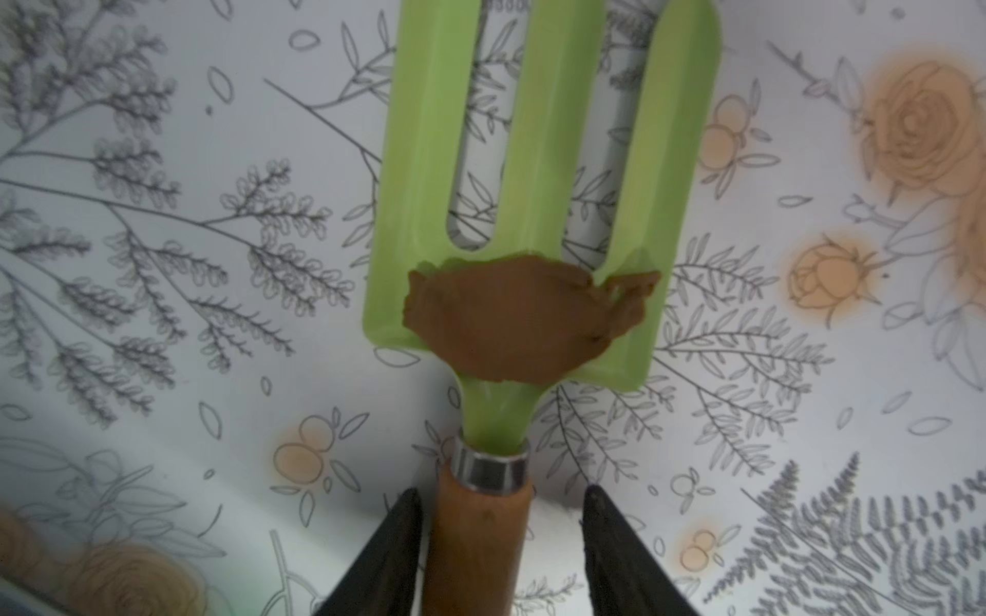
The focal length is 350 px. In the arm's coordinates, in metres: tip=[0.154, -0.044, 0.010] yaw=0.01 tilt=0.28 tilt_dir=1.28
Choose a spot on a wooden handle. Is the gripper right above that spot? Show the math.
Wooden handle: at (475, 549)
Going straight down, the gripper lands at: (498, 502)
Error right in the picture ≈ -0.007 m
Error up in the picture ≈ 0.003 m
Picture right, in the arm's axes = (cos(yaw), sin(yaw)) = (cos(0.01), sin(0.01)) = (1.000, 0.010)
Picture up, in the arm's axes = (-sin(yaw), cos(yaw)) = (-0.010, 1.000)
Move = error right * picture right + error up * picture up = -0.007 * (1.000, 0.010) + 0.003 * (-0.010, 1.000) = (-0.007, 0.003) m
New position = tip + move = (0.154, -0.044) + (-0.007, 0.003) = (0.147, -0.041) m
Distance to move = sqrt((-0.007)^2 + 0.003^2) = 0.008 m
Lined up (within 0.02 m)? 0.008 < 0.02, so yes
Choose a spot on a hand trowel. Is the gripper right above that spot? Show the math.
Hand trowel: at (538, 160)
Going straight down, the gripper lands at: (498, 502)
Error right in the picture ≈ 0.008 m
Error up in the picture ≈ 0.082 m
Picture right, in the arm's axes = (cos(yaw), sin(yaw)) = (cos(0.01), sin(0.01)) = (1.000, 0.010)
Picture up, in the arm's axes = (-sin(yaw), cos(yaw)) = (-0.010, 1.000)
Move = error right * picture right + error up * picture up = 0.008 * (1.000, 0.010) + 0.082 * (-0.010, 1.000) = (0.007, 0.082) m
New position = tip + move = (0.154, -0.044) + (0.007, 0.082) = (0.161, 0.038) m
Distance to move = sqrt(0.007^2 + 0.082^2) = 0.082 m
Lined up (within 0.02 m)? 0.082 >= 0.02, so no
